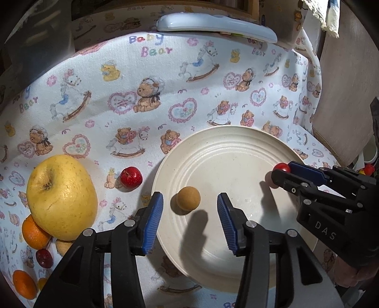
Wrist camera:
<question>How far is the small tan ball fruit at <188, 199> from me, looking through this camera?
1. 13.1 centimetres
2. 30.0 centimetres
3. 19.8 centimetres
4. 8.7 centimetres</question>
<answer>1</answer>
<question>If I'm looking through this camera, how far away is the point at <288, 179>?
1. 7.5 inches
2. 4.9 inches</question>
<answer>2</answer>
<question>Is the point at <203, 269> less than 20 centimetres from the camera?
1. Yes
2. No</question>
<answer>1</answer>
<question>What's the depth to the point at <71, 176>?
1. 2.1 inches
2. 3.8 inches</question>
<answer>2</answer>
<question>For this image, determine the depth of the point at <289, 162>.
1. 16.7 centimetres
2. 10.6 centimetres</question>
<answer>1</answer>
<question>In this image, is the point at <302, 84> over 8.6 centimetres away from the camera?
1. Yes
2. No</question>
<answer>1</answer>
